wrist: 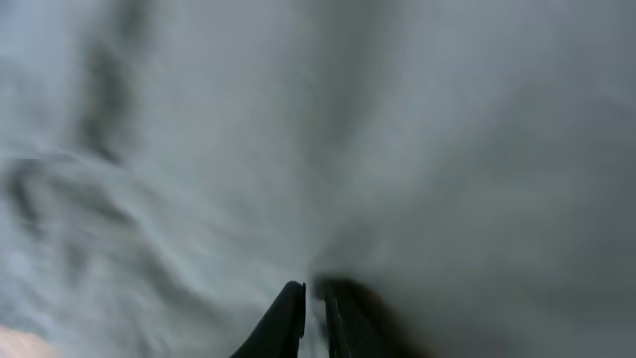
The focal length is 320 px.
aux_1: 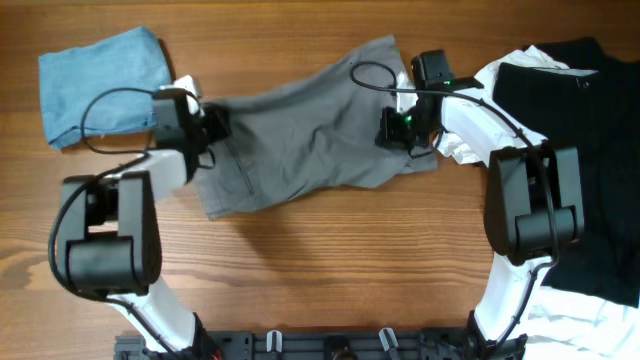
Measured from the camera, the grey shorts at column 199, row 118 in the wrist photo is 117 mm away.
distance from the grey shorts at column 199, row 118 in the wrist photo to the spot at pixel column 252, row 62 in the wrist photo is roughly 32 mm
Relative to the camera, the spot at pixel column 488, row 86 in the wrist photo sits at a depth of 74 mm.
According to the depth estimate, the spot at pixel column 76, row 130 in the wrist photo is 155 mm from the camera.
